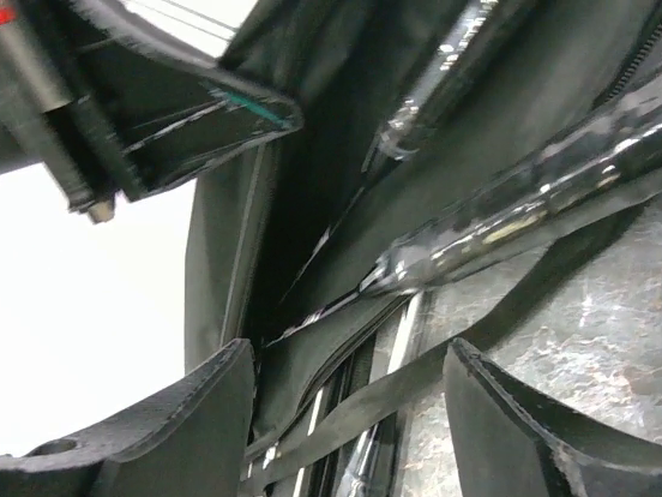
Along the tool axis, the thin black strap near <396, 389> sits beyond the tool tip by 4 cm.
The off-center distance of the thin black strap near <396, 389> from the gripper centerline is 2 cm right.
